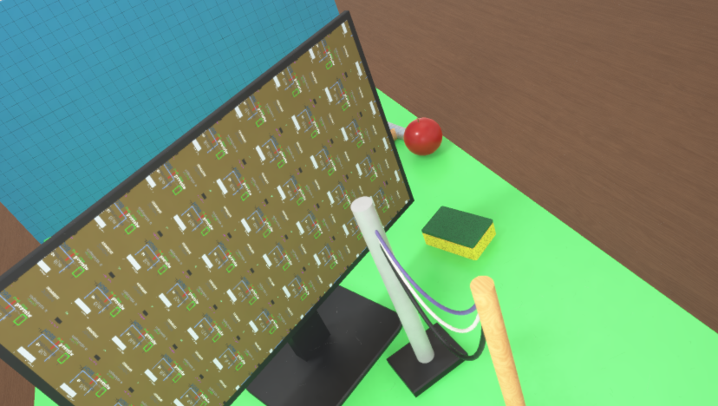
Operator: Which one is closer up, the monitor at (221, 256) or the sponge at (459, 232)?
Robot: The monitor.
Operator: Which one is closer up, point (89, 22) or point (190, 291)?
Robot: Point (190, 291).
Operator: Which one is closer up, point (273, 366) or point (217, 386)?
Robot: Point (217, 386).
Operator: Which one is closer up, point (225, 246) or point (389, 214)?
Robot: Point (225, 246).
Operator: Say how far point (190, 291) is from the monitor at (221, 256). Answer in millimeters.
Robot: 53 mm.
